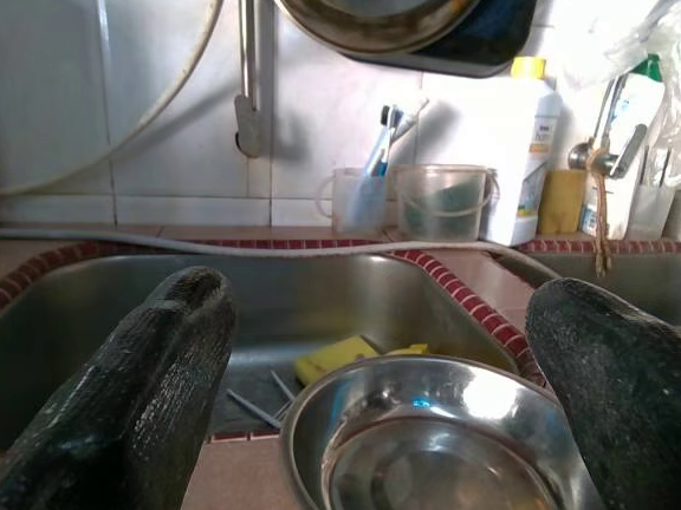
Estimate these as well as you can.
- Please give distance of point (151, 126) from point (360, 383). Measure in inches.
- roughly 17.9 inches
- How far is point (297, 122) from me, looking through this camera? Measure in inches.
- roughly 23.9 inches
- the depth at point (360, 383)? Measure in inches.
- roughly 10.1 inches
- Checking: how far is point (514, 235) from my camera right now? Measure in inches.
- roughly 23.7 inches
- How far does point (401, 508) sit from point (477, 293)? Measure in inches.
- roughly 10.9 inches
